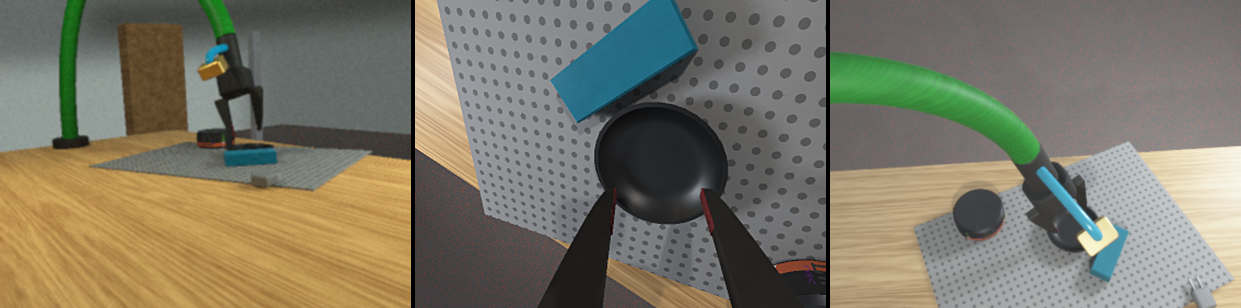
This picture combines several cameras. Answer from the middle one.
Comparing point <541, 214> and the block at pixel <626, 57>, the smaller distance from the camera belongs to the block at pixel <626, 57>.
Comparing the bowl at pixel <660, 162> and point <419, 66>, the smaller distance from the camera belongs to the bowl at pixel <660, 162>.
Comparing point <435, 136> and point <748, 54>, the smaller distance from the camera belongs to point <748, 54>.
